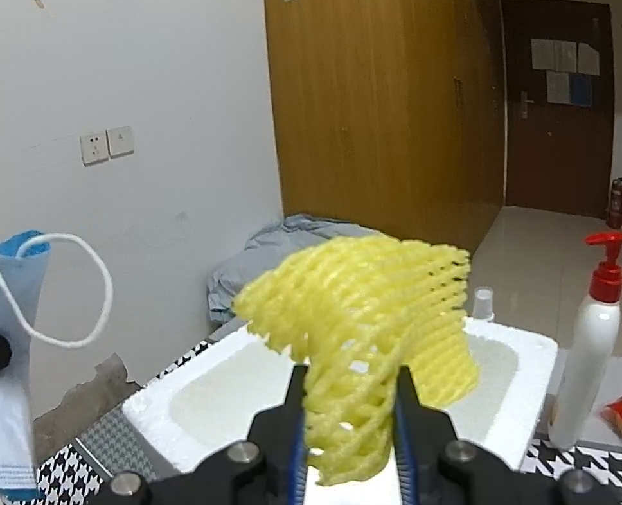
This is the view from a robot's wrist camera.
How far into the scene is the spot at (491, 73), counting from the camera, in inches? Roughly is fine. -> 99 inches
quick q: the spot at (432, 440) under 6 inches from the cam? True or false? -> True
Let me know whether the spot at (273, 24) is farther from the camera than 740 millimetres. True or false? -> True
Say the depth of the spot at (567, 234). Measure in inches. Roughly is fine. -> 106 inches
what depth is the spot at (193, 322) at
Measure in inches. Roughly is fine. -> 54 inches
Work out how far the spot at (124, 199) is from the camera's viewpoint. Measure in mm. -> 1081 millimetres
